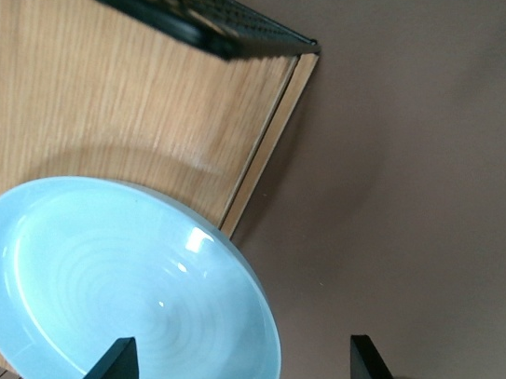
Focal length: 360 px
Horizontal and vertical move so the jaws point at the round glossy pale blue plate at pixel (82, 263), in cm? No need to be exact. Format: JSON Use signs: + is left and down.
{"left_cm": 9, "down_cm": -3}
Tell me how much farther the gripper must advance to line up with the round glossy pale blue plate. Measure in cm. No need to be exact. Format: JSON
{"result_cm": 4}
